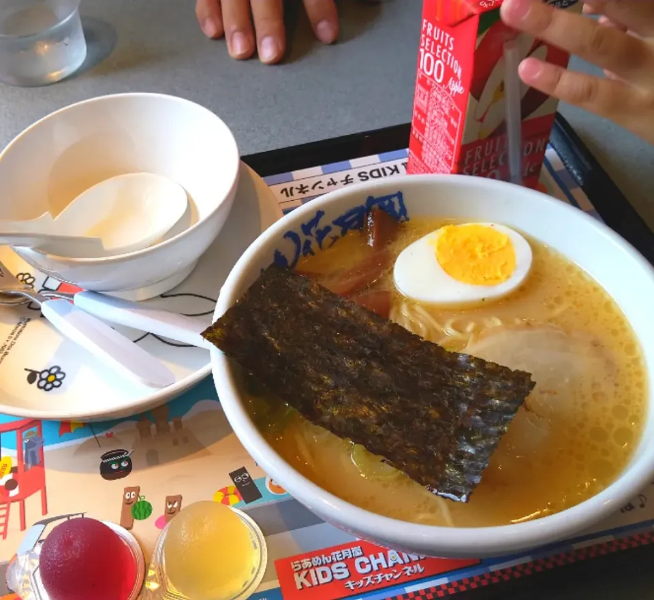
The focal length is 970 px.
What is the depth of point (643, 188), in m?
0.499
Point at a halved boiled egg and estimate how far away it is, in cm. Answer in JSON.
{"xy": [462, 263], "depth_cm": 40.0}
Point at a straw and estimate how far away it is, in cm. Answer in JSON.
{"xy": [512, 111], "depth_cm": 42.2}
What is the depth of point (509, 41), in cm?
39.7
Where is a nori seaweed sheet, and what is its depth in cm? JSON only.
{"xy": [374, 380], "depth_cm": 35.0}
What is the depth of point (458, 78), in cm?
40.7
